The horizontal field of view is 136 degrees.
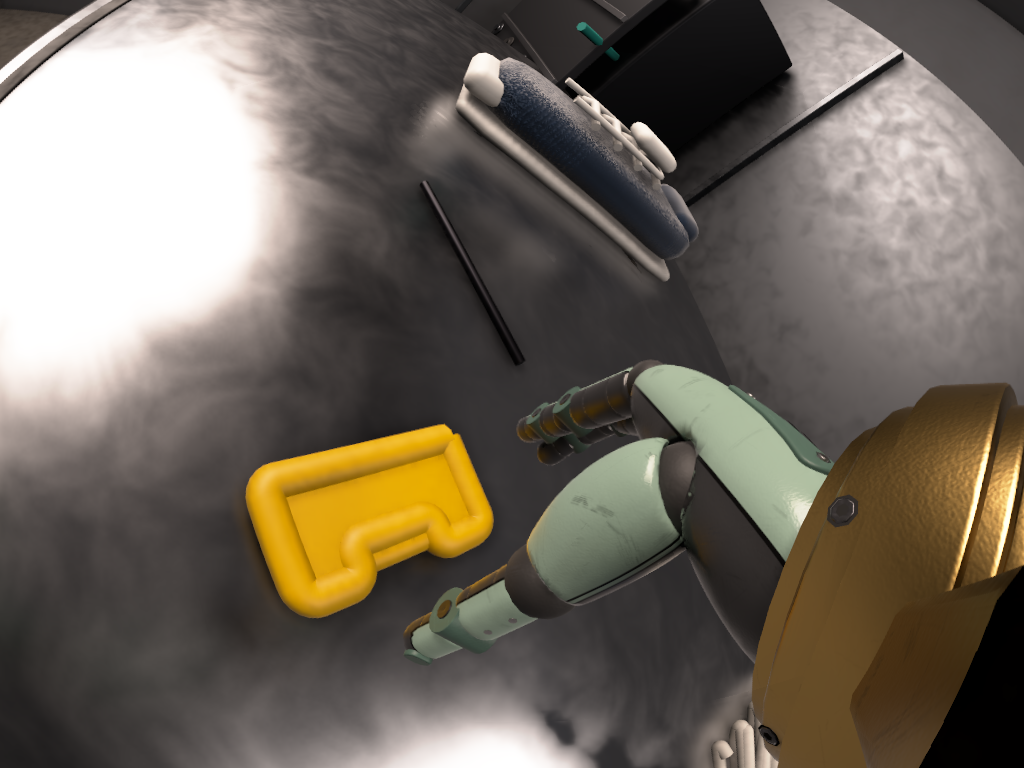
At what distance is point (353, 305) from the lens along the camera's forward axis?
0.214 meters

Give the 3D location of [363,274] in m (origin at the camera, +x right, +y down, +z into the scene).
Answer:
(-0.084, -0.062, 0.228)

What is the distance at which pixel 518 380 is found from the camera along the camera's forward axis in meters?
0.278

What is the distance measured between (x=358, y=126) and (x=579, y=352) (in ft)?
0.857

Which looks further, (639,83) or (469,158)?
(639,83)

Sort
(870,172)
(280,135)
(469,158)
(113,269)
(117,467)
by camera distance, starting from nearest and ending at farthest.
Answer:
1. (117,467)
2. (113,269)
3. (280,135)
4. (469,158)
5. (870,172)

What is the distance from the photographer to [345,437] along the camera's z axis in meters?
0.179

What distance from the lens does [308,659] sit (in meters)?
0.123

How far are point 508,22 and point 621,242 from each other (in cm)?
122.0

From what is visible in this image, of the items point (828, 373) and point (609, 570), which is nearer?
point (609, 570)

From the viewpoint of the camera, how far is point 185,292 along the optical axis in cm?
15.0

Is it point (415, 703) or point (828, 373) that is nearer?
point (415, 703)

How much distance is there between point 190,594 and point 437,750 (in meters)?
0.116

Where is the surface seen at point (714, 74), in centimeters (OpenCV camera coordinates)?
(55.3, -84.6, 87.2)

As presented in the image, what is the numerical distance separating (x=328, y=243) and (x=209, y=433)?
129 millimetres

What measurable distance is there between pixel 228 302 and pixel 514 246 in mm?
247

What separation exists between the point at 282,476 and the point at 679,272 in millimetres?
761

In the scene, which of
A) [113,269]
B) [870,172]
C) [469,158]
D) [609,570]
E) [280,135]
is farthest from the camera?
[870,172]

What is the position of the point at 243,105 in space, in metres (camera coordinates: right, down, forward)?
(-0.186, -0.193, 0.214)

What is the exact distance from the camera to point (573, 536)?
0.256ft

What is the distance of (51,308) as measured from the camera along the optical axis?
100 millimetres

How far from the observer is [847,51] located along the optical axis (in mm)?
701

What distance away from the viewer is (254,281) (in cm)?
17.8
